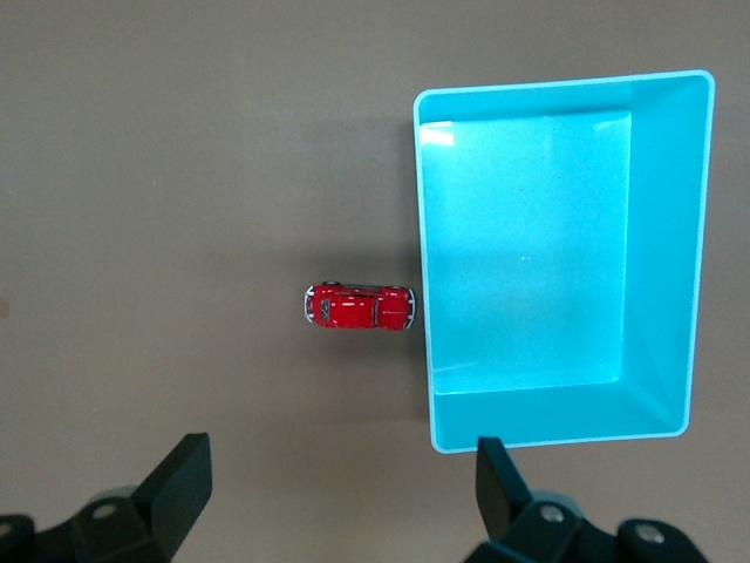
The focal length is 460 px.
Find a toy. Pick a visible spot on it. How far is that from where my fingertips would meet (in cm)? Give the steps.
Where the fingertips would meet: at (348, 448), depth ≈ 16.4 cm
Toy: at (334, 305), depth ≈ 45.7 cm
Forward = object depth - fingertip depth = 45.7 - 16.4 = 29.3 cm
Right of the fingertips ≈ -3.3 cm
Down from the fingertips ≈ -3.7 cm
Total distance = √(forward² + right² + down²) = √(29.3² + (-3.3)² + (-3.7)²) = 29.7 cm
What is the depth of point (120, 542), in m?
0.095
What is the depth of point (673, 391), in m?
0.431
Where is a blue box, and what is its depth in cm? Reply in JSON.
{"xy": [560, 190], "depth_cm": 47.3}
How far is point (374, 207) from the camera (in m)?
0.475
